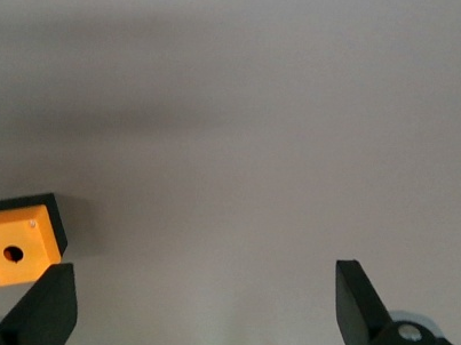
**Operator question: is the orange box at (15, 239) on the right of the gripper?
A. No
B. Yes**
A

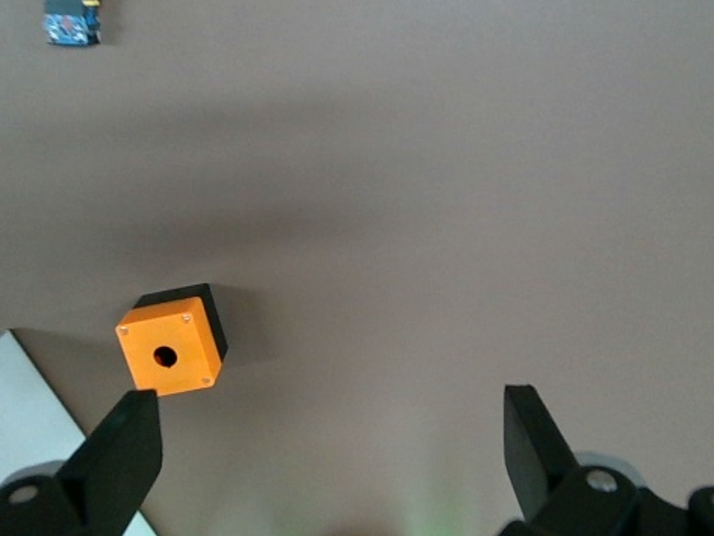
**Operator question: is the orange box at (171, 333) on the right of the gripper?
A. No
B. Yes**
A

